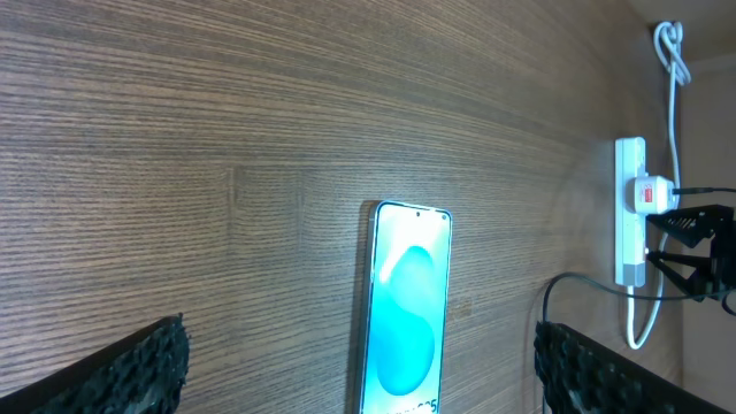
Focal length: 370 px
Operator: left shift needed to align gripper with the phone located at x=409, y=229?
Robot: No
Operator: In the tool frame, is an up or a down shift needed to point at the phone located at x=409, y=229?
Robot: Move the gripper down.
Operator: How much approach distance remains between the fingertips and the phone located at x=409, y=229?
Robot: Something like 13.8 cm.
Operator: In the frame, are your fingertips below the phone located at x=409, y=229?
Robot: Yes.
